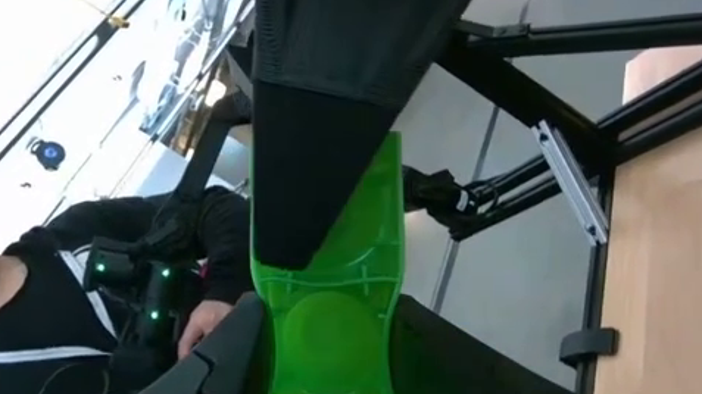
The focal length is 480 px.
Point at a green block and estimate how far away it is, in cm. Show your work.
Pixel: (331, 302)
Edge pixels: (255, 285), (401, 285)
Size in pixels = 401 - 255 = 146 px
Real size ≈ 3.1 cm
Depth = focal length * real size / size in pixels = 480 * 3.1 / 146 = 10.2 cm
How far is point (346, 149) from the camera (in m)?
0.088
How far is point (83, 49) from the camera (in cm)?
279.4
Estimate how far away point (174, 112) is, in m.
3.414
